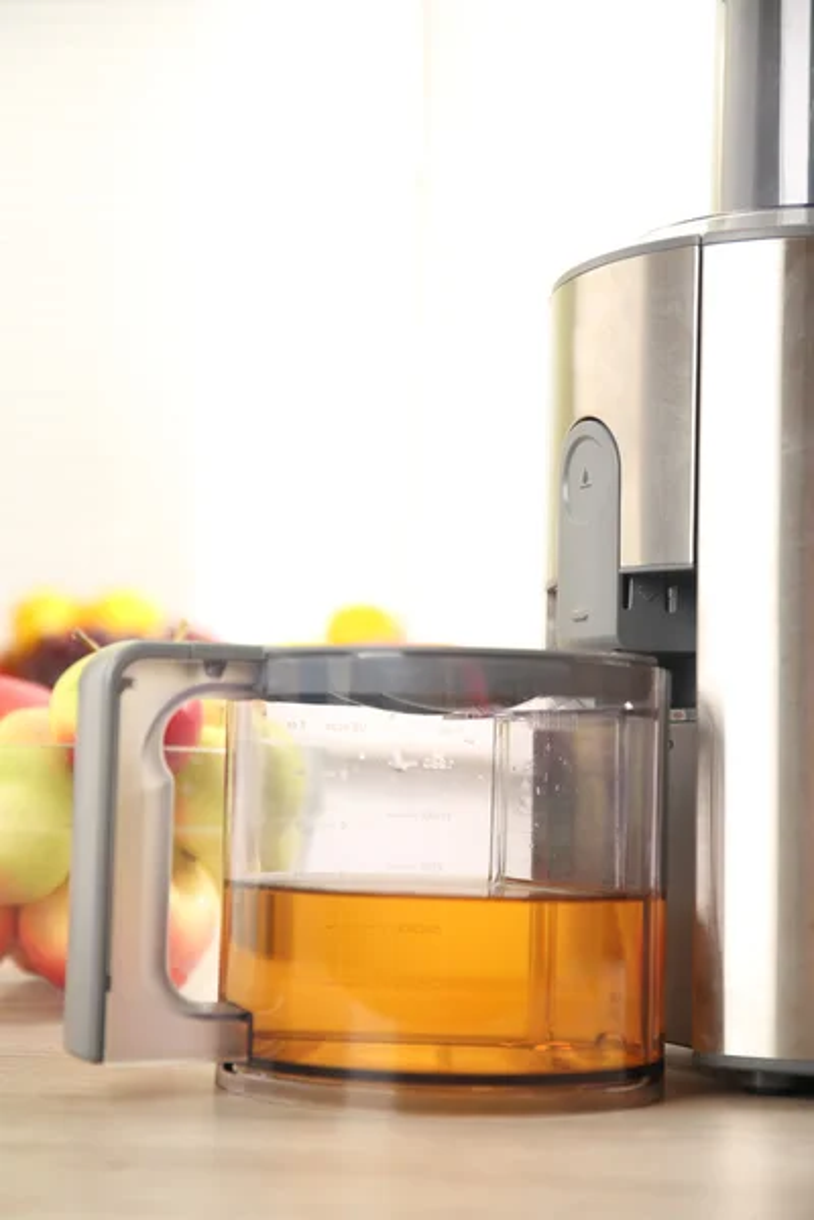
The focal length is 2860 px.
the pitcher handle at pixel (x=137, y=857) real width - 3.2 centimetres
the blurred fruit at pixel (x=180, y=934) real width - 7.9 centimetres
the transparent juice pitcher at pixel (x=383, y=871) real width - 19.1 centimetres
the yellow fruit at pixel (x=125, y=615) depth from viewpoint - 128.0 centimetres
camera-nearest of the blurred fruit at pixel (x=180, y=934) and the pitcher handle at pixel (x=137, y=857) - The pitcher handle
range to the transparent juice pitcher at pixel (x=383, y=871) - 93.0 centimetres
